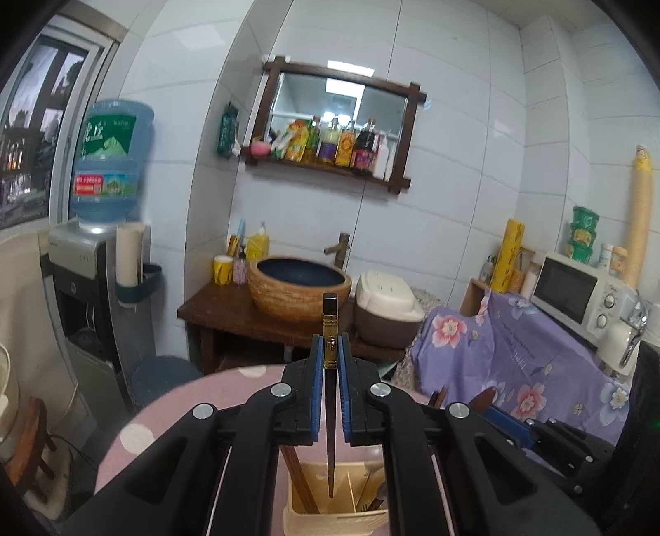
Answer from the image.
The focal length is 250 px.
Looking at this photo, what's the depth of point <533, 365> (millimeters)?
665 mm
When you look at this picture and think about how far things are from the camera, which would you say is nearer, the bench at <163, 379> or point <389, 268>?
The bench at <163, 379>
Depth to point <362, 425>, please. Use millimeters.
66 mm
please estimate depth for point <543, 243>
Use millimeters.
904 mm
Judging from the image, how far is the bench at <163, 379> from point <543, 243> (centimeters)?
173.9 cm
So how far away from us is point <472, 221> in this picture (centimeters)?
115.2 cm
